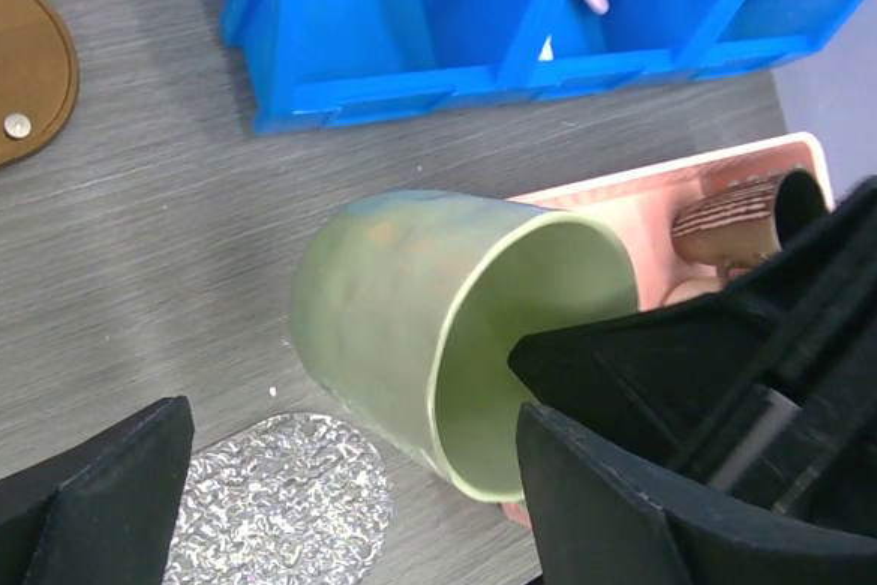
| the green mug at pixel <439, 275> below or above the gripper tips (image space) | above |
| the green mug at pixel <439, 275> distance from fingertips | 1.8 in |
